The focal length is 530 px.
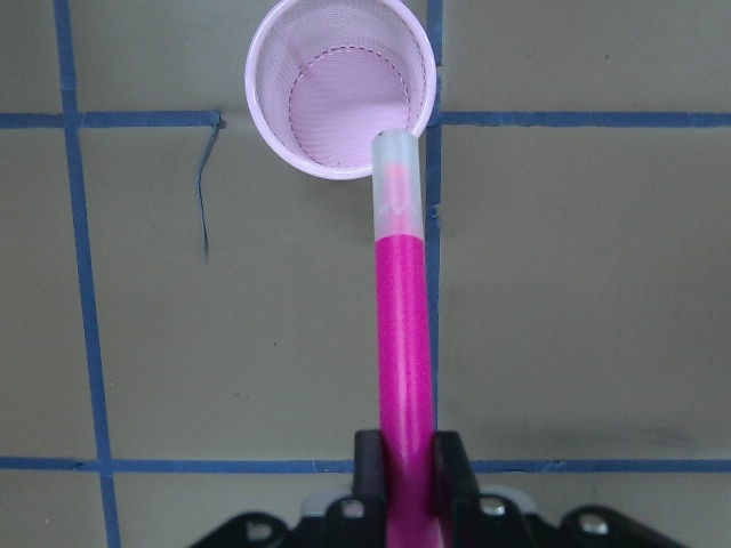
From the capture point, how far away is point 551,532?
0.11 meters

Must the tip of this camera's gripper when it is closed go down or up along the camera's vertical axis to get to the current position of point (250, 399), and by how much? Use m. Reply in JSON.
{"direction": "down", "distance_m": 0.032}

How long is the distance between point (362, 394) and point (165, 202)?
190 mm

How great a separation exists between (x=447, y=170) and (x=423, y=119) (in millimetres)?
105

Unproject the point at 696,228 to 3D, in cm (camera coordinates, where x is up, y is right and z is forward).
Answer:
(3.0, 22.0, 35.5)

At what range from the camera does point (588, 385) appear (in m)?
0.38

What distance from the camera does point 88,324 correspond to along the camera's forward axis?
0.38 metres

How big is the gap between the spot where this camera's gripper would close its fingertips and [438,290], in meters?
0.21

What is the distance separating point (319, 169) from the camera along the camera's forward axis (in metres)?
0.25

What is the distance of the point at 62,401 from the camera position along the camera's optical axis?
385 millimetres

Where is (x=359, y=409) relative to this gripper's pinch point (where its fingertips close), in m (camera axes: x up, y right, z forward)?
(-0.040, -0.018, 0.221)

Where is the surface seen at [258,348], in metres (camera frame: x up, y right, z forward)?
(-0.053, -0.077, 0.375)

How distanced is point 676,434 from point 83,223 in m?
0.44

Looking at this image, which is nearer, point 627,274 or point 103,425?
point 627,274

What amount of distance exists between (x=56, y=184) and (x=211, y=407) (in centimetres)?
18.6

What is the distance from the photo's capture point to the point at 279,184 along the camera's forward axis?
355 mm

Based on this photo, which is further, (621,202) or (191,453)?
(191,453)

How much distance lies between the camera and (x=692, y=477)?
0.39 meters

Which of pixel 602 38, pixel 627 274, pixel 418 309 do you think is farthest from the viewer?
pixel 627 274

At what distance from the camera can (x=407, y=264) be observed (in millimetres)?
167

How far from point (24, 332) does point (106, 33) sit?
21.4 centimetres

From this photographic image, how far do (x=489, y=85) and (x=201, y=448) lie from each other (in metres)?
0.32

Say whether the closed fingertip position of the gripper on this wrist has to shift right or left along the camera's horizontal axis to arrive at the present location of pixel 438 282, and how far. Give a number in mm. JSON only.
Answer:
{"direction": "right", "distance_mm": 36}

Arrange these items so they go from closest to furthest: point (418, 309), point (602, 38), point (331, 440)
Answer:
point (418, 309) → point (602, 38) → point (331, 440)

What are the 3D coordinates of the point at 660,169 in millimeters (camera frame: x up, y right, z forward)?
(69, 192, 348)

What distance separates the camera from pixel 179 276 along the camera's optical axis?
0.37m

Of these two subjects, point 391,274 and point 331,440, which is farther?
point 331,440
